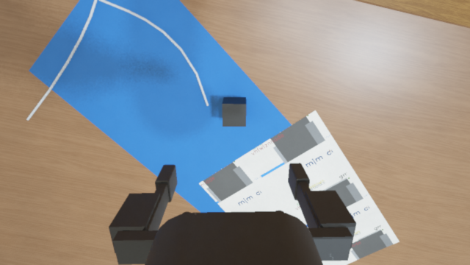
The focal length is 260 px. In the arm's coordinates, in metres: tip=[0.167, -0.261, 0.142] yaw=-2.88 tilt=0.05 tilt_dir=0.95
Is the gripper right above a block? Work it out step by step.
Block: pixel (234, 111)
Spot straight below the gripper: (238, 88)
Error right in the image: about -0.004 m
Error up in the image: about -0.023 m
Image right, in the arm's axes = (cos(yaw), sin(yaw)) = (cos(-2.88), sin(-2.88)) = (-0.966, -0.259)
Image up, in the arm's axes = (-sin(yaw), cos(yaw)) = (0.259, -0.966)
Move = error right * image right + error up * image up = -0.004 * (-0.966, -0.259) + (-0.023) * (0.259, -0.966) = (-0.002, 0.023) m
Target = tip + move = (0.167, -0.261) + (-0.002, 0.023) = (0.165, -0.238) m
Distance to move = sqrt((-0.002)^2 + 0.023^2) = 0.023 m
Lined up (within 0.02 m)? 0.023 >= 0.02, so no
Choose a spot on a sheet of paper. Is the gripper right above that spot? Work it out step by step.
Sheet of paper: pixel (324, 170)
Spot straight below the gripper: (238, 88)
Error right in the image: about 0.133 m
Error up in the image: about -0.129 m
Image right, in the arm's axes = (cos(yaw), sin(yaw)) = (cos(-2.88), sin(-2.88)) = (-0.966, -0.259)
Image up, in the arm's axes = (-sin(yaw), cos(yaw)) = (0.259, -0.966)
Move = error right * image right + error up * image up = 0.133 * (-0.966, -0.259) + (-0.129) * (0.259, -0.966) = (-0.162, 0.090) m
Target = tip + move = (0.167, -0.261) + (-0.162, 0.090) = (0.005, -0.171) m
Distance to move = sqrt((-0.162)^2 + 0.090^2) = 0.185 m
Lined up (within 0.02 m)? 0.185 >= 0.02, so no
